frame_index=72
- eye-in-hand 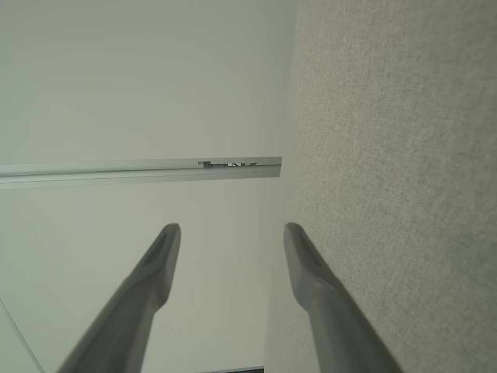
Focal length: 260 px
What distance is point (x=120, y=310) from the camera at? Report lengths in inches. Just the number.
2.4
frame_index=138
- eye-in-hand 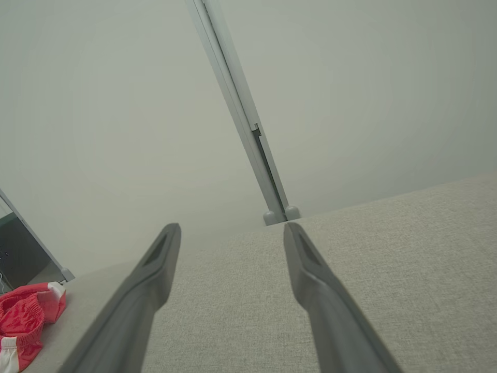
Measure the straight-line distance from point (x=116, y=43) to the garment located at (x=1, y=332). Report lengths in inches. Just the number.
27.1
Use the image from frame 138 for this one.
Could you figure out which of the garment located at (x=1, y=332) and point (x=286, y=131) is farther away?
point (x=286, y=131)
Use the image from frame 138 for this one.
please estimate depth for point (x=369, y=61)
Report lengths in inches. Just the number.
24.1
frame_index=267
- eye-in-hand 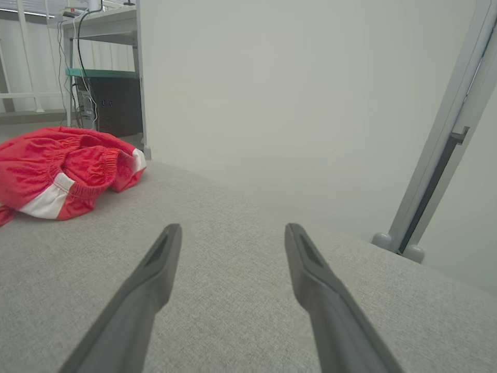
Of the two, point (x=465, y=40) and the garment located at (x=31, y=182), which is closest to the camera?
garment located at (x=31, y=182)
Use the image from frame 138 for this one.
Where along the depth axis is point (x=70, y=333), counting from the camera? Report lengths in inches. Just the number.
13.7
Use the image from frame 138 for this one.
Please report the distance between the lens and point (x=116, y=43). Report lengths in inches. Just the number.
26.4
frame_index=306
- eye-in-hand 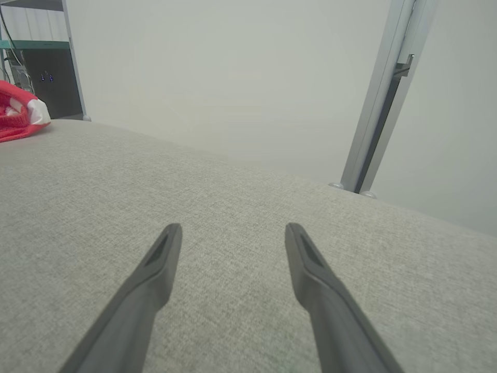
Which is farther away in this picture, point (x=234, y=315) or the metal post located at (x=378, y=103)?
metal post located at (x=378, y=103)
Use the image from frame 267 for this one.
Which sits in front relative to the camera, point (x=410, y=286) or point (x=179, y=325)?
point (x=179, y=325)
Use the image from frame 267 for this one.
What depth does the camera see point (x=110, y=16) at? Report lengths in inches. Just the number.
43.8
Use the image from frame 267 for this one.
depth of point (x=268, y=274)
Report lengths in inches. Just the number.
9.3
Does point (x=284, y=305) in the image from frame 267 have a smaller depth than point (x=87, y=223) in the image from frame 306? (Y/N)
N.
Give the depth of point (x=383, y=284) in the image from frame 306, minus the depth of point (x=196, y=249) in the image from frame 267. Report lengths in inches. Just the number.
-4.6
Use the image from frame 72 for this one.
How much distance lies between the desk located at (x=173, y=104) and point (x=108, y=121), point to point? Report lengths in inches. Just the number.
6.9
